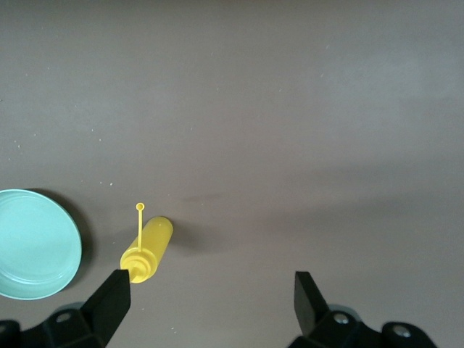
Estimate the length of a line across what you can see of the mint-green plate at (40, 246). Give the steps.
True span ≈ 18.6 cm
Edges: (40, 194), (40, 298)
Span in pixels = 298 - 194 = 104 px
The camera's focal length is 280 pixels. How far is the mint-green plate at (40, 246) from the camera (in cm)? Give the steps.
Depth = focal length × true span / span in pixels = 280 × 18.6 / 104 = 50.1 cm
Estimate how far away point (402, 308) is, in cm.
52.9
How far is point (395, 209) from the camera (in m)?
0.497
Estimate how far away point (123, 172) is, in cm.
47.8
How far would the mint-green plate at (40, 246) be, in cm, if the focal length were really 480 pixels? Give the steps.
Depth = focal length × true span / span in pixels = 480 × 18.6 / 104 = 85.8 cm
